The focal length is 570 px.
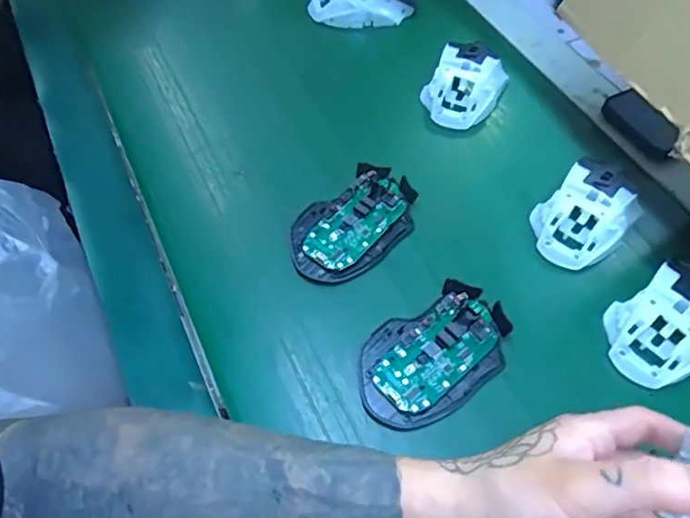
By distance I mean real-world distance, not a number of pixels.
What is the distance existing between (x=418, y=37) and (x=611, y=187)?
309mm

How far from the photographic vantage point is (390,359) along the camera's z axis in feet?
1.266

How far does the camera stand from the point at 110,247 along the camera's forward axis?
466 millimetres

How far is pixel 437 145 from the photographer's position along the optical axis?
52.9 cm

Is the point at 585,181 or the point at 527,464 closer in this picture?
the point at 527,464

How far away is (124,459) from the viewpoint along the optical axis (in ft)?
0.943

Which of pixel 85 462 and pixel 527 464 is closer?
pixel 527 464

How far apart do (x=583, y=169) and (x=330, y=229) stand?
0.673ft

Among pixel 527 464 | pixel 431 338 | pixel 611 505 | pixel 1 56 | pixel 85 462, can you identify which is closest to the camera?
pixel 611 505

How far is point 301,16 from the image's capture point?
0.630 m

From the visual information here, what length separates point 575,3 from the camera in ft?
1.436

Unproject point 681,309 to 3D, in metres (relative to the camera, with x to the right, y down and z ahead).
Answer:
(0.227, 0.034, 0.380)

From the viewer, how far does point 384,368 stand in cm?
38.2

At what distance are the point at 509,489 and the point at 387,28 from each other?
511mm

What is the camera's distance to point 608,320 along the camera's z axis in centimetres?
40.4

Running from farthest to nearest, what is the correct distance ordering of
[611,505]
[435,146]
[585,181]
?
[435,146] → [585,181] → [611,505]

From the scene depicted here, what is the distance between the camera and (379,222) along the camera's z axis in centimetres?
45.1

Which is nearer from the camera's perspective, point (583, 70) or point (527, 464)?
point (527, 464)

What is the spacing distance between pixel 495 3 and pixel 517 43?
8.2 cm

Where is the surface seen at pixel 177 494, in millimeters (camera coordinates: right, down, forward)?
(-83, 116, 281)

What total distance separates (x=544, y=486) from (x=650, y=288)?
0.666 feet

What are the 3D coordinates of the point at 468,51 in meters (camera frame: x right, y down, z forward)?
(0.116, -0.194, 0.529)

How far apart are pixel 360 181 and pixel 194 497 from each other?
0.273m
